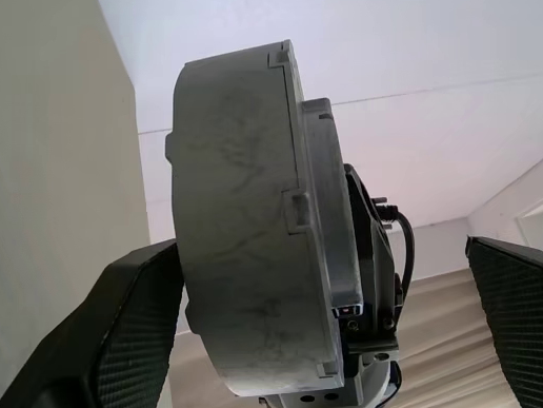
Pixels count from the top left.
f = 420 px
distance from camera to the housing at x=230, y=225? 86 millimetres.
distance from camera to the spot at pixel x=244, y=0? 522 millimetres.
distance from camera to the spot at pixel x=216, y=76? 100 millimetres.
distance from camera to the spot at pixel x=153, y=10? 513 millimetres.
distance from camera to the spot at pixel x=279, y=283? 85 millimetres.
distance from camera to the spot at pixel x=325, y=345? 90 millimetres.
